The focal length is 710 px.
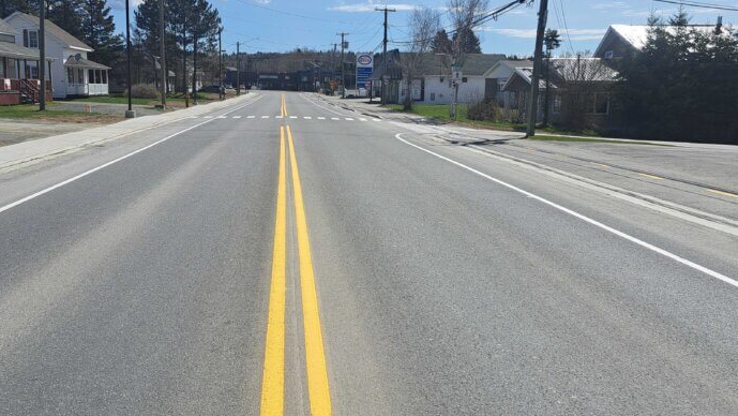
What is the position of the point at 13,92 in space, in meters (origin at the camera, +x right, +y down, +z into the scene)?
(-22.55, -7.30, 43.66)

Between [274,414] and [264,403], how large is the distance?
0.50 ft

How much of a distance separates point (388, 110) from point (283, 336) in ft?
184

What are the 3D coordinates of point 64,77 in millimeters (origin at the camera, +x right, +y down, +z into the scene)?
(-25195, -10776, 57278)

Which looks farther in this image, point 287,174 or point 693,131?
point 693,131

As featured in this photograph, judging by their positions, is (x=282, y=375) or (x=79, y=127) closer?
(x=282, y=375)

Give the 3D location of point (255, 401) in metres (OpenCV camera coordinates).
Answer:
(-0.66, 1.12, 4.09)

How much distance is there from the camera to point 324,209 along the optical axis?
10743 mm

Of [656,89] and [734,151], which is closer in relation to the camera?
[734,151]

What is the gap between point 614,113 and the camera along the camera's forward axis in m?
50.3

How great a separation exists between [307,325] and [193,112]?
45414 mm

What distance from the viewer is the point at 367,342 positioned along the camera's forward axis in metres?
5.10

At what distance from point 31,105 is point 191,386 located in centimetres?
4555

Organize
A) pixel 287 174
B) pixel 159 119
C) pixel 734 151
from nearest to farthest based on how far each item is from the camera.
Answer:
pixel 287 174, pixel 734 151, pixel 159 119

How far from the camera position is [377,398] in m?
4.20

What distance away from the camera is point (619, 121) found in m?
49.8

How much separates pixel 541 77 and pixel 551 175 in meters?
38.4

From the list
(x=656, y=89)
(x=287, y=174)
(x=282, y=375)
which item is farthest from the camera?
(x=656, y=89)

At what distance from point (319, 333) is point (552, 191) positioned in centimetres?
964

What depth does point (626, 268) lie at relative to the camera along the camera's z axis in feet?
25.0

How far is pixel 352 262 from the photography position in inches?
295

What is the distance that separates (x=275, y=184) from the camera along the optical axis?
1337 cm

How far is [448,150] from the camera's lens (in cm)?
2350
